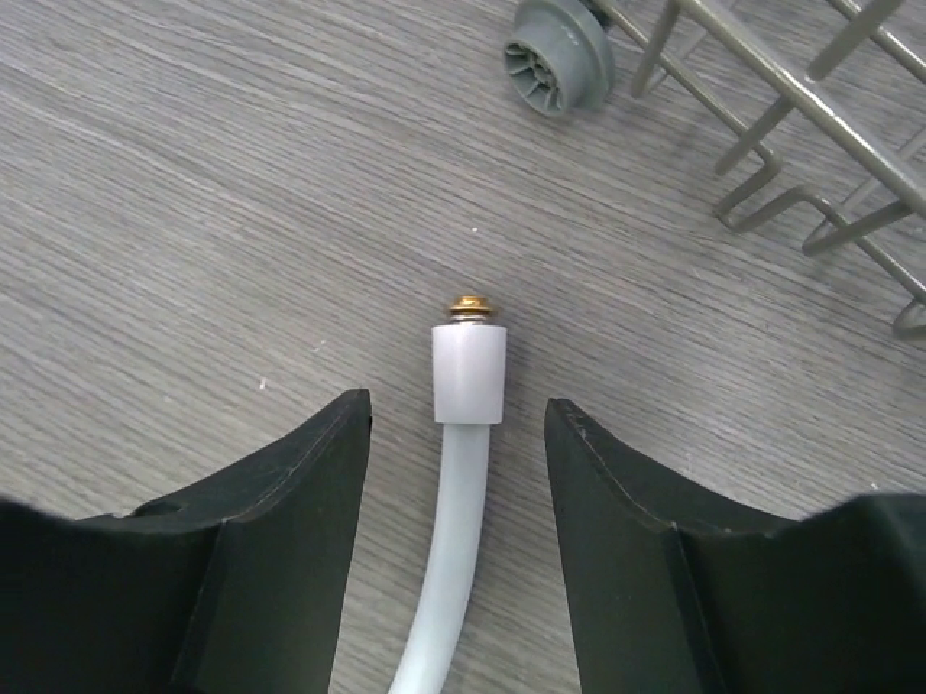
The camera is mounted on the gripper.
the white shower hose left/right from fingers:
Right by 0.4 cm
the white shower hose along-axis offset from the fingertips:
1.8 cm
